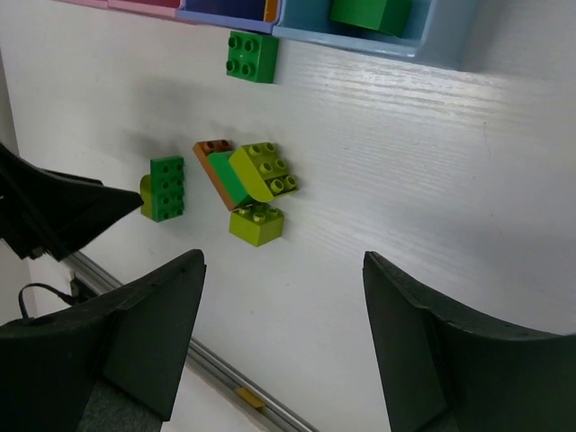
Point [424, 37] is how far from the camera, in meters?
0.136 m
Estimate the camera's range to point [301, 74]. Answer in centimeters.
25.2 cm
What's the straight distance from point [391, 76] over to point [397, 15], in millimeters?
36 mm
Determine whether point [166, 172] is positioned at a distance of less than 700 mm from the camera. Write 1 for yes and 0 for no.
1
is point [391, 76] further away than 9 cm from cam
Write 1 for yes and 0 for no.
1
